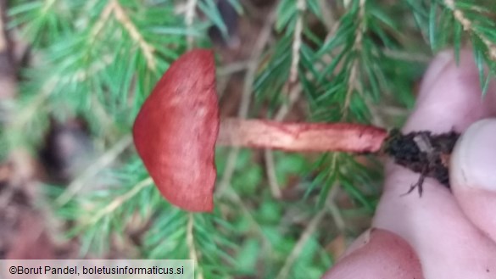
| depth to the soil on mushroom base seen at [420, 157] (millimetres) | 165 |
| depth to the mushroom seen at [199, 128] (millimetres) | 149 |
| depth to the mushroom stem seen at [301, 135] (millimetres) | 168 |
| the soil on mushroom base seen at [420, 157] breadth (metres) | 0.010 |
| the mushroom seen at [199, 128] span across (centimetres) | 2.7 |
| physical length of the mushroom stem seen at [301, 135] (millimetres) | 32 |
